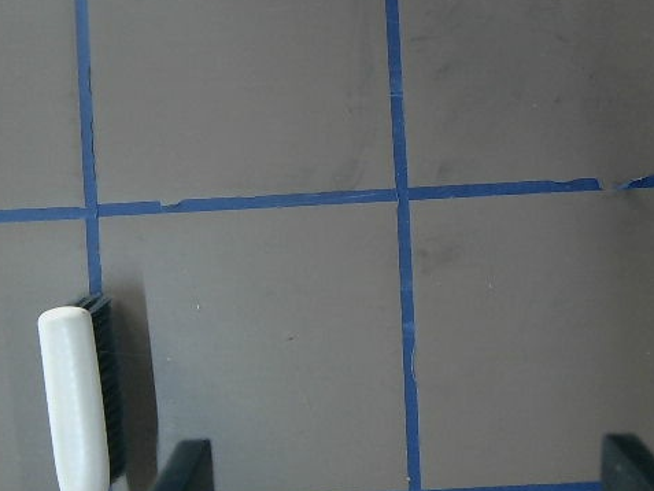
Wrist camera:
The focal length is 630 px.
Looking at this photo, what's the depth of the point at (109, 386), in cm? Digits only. 49.6
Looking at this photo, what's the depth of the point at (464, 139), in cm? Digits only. 48.4
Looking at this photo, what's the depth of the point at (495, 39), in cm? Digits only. 47.7
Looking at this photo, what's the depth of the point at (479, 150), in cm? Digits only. 48.4
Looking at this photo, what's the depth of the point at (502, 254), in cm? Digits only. 48.9
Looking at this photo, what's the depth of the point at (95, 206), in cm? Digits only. 50.7
